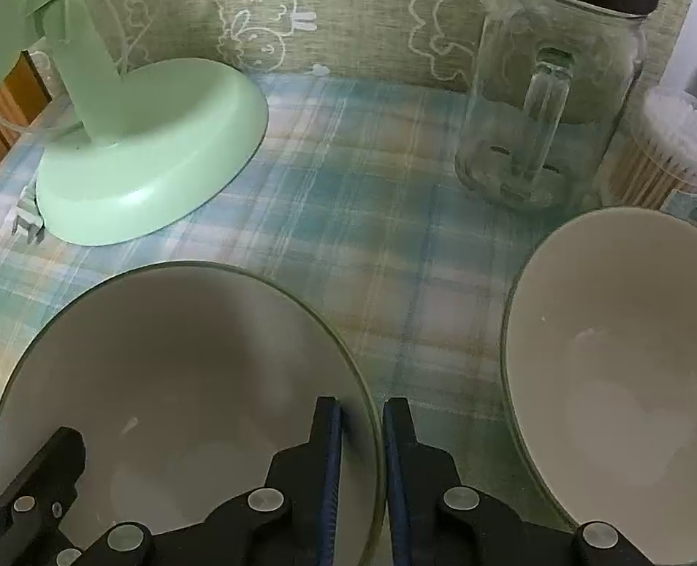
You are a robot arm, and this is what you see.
<question>How do the point at (583, 501) and the point at (375, 207) compare, which is closer to the camera?</question>
<answer>The point at (583, 501).</answer>
<question>The point at (592, 39) is how far from the camera? (in inches) No need to be exact.</question>
<answer>About 5 inches.</answer>
<question>For this image, determine the depth of the point at (346, 311). (in inches) No need to be exact.</question>
<answer>About 8 inches.</answer>
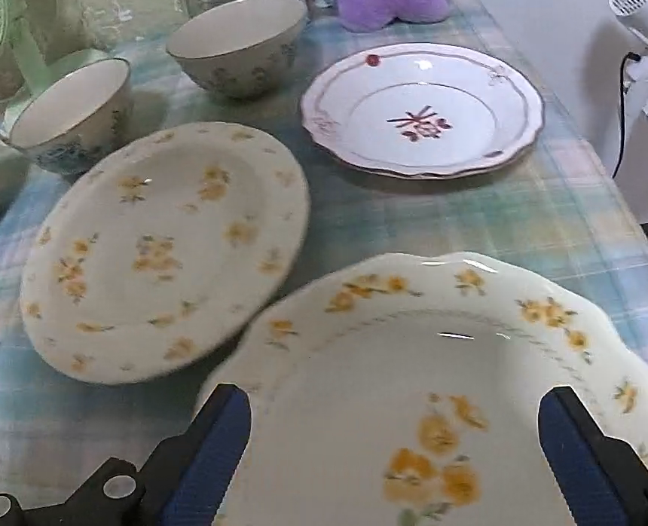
<question>How do the point at (337, 26) and the point at (42, 138) compare, which is closer to the camera?</question>
<answer>The point at (42, 138).</answer>
<question>The point at (447, 343) is how far from the camera? (in inches) No need to be exact.</question>
<answer>About 8 inches.</answer>
<question>For this image, determine the depth of the point at (37, 62). (in inches) No need to be exact.</question>
<answer>About 18 inches.</answer>
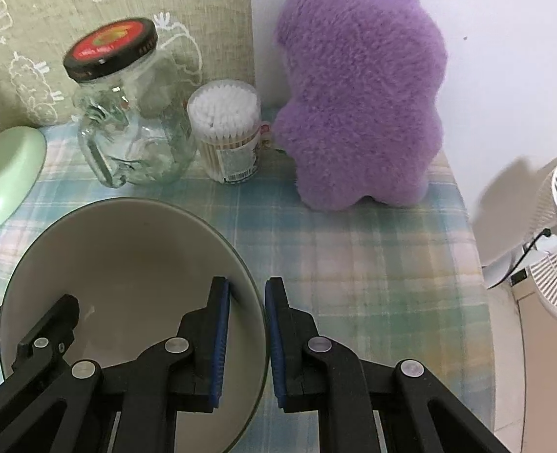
<question>How do the point at (203, 225) and the point at (371, 322) compare, which is closer to the camera?</question>
<answer>The point at (203, 225).</answer>
<question>The point at (498, 191) is how far from the camera? (in inches) No need to be exact.</question>
<answer>About 19 inches.</answer>
<question>For this image, determine the depth of the point at (329, 262). (in inches) No need to be exact.</question>
<answer>About 9 inches.</answer>
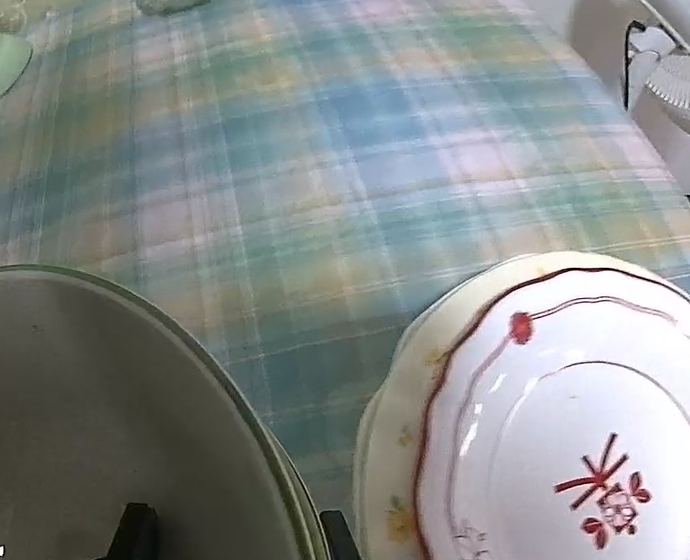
<question>How do the point at (6, 73) and the point at (138, 153) compare, which is closer to the camera?</question>
<answer>The point at (138, 153).</answer>
<question>The point at (28, 182) is how far from the camera? (in inches) No need to be exact.</question>
<answer>About 13 inches.</answer>
<question>For this image, determine the depth of the point at (440, 101). (in inches) No need to be exact.</question>
<answer>About 13 inches.</answer>
